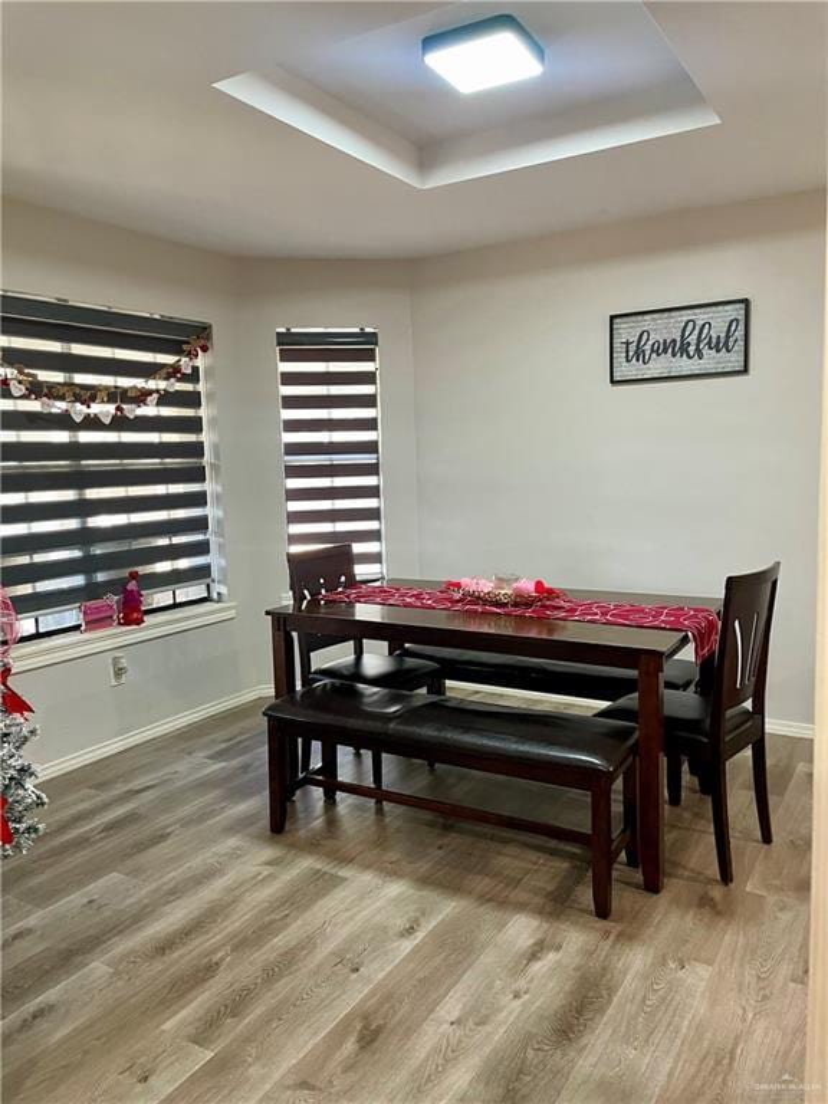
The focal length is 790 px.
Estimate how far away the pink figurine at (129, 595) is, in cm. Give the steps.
Edges: (131, 570), (131, 626)
Actual span ≈ 26.8 cm
Span in pixels = 626 - 570 = 56 px
Distance = focal length · actual span / span in pixels = 790 · 26.8 / 56 = 378.1 cm
